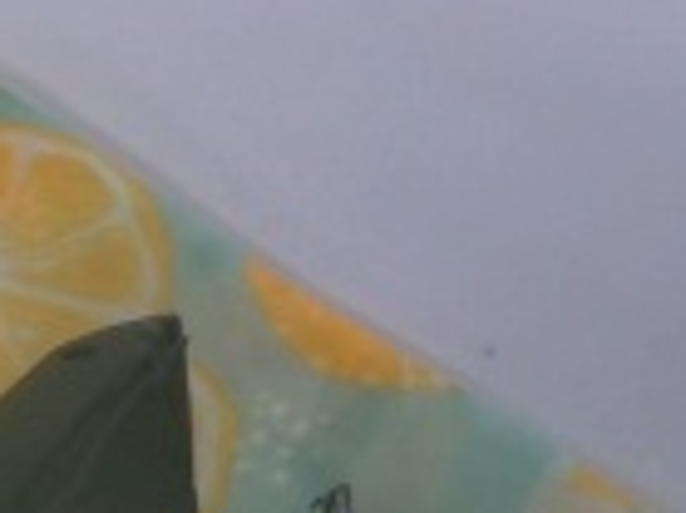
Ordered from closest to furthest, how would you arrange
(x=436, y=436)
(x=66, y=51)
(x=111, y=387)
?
(x=111, y=387) < (x=436, y=436) < (x=66, y=51)

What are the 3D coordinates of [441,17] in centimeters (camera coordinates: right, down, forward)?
(1.7, -4.0, 18.0)

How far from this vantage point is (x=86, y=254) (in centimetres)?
14.8

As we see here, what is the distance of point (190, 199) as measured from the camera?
16.2 centimetres

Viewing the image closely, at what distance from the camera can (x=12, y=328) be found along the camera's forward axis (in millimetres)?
141

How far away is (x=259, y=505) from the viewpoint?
127 mm

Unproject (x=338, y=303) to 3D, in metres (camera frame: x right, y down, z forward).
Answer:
(0.000, 0.006, 0.146)

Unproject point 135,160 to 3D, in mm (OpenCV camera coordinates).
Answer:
(-30, -14, 168)

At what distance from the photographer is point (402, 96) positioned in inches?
6.69

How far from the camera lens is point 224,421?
0.438ft

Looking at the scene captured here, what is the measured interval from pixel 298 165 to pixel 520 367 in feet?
0.154

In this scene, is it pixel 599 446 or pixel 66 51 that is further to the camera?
pixel 66 51

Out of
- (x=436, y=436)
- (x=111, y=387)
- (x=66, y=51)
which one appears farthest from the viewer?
(x=66, y=51)

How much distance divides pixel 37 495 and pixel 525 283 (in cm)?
8.8

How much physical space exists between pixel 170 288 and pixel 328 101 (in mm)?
44

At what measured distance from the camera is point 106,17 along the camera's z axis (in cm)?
18.9

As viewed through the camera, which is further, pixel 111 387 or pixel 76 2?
pixel 76 2

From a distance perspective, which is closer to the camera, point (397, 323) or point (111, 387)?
point (111, 387)

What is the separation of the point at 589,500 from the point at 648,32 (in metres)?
0.087

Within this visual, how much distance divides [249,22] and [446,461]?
0.090 metres

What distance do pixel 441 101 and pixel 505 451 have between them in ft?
0.211

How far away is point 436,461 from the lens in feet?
0.415

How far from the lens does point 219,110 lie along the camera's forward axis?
172 millimetres
